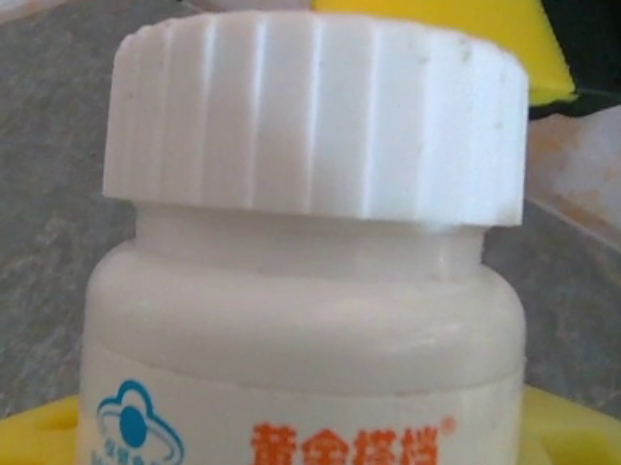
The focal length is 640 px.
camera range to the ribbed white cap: 54mm
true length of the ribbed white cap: 43mm
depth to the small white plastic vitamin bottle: 52mm
